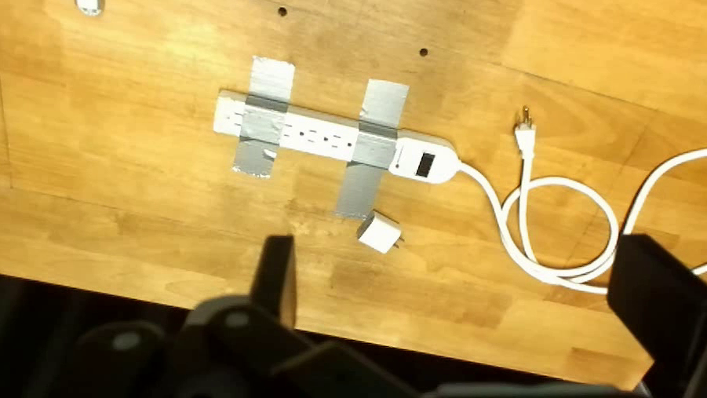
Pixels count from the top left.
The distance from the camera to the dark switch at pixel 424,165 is 27.7 inches.
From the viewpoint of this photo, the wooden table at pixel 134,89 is 27.2 inches away.
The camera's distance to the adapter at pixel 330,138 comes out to 27.4 inches.
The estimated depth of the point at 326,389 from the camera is 3.3 inches.
